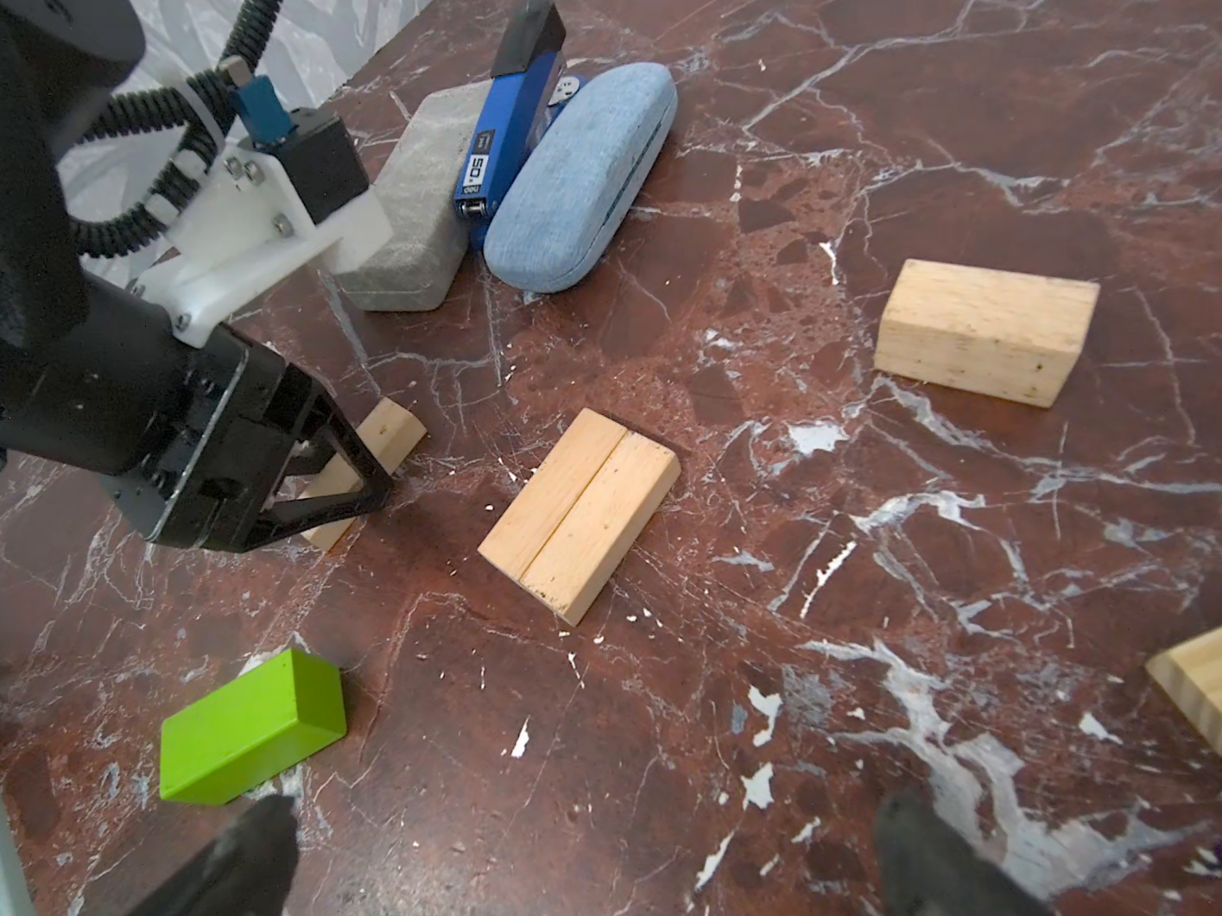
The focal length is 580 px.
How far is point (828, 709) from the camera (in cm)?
18.9
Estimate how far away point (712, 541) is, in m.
0.227
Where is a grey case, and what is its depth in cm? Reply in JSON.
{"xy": [414, 211], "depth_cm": 34.2}
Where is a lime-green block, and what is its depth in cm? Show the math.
Location: (252, 726)
Edge pixels: (223, 686), (275, 776)
Span in pixels = √((275 - 223)² + (776 - 686)²) = 104 px
True span ≈ 3.9 cm
Depth = focal length · true span / span in pixels = 580 · 3.9 / 104 = 21.8 cm
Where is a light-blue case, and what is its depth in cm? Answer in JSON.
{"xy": [580, 182], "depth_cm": 30.0}
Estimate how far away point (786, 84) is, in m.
0.344
